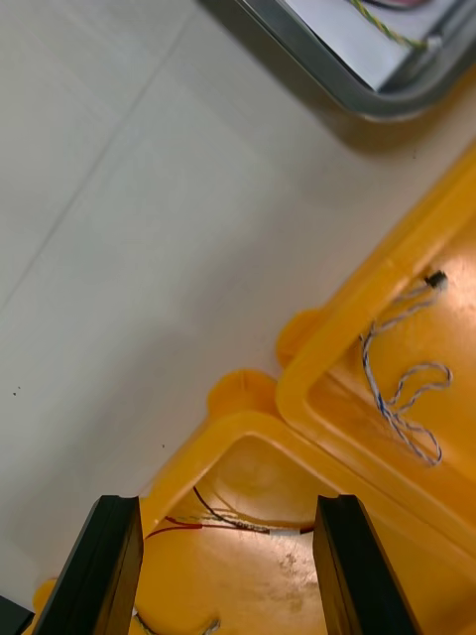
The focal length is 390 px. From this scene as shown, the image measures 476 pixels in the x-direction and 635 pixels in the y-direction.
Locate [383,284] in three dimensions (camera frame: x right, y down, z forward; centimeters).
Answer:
(7.0, -1.5, 17.7)

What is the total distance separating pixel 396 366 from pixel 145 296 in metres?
0.170

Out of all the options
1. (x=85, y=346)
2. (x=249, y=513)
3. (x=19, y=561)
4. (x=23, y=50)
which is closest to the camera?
(x=23, y=50)

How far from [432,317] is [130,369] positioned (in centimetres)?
20.0

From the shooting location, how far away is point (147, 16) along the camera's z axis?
20.1 centimetres

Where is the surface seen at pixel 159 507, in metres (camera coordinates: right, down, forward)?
(-0.039, 0.106, 0.217)

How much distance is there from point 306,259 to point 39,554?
31.9 cm

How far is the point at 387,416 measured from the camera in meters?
0.250

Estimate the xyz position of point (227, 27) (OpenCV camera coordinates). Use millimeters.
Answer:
(-1, -152, 202)

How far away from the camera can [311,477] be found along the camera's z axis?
0.945 feet

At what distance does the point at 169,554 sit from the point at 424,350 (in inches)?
9.86

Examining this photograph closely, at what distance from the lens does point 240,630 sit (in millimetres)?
338

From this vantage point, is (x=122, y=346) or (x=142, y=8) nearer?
(x=142, y=8)

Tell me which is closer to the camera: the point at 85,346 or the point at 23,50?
the point at 23,50

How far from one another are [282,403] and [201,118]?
0.522ft

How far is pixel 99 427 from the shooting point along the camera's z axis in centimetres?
27.6

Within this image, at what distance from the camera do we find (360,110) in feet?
0.673

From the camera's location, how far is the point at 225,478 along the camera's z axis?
0.948 feet

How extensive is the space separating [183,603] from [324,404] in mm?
242

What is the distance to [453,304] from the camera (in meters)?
0.246

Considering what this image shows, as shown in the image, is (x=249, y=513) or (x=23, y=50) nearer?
(x=23, y=50)

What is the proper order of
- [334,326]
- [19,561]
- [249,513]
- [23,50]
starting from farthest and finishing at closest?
[19,561] > [249,513] > [23,50] > [334,326]

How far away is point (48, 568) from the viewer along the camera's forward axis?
1.062 feet
